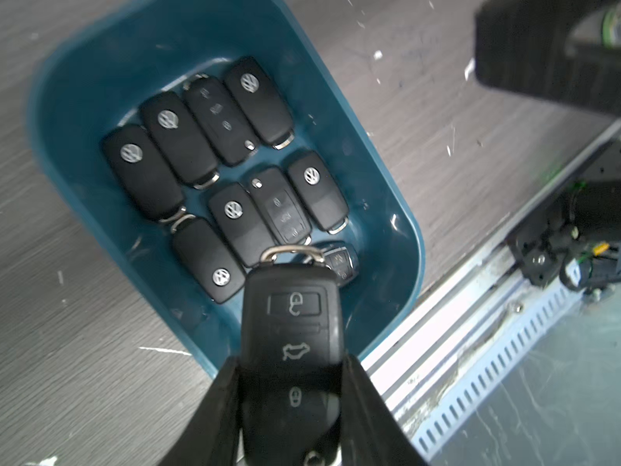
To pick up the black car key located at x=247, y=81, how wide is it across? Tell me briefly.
I'd put it at 3.2 centimetres.

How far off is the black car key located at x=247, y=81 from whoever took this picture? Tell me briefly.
The camera is 20.5 centimetres from the black car key located at x=247, y=81.

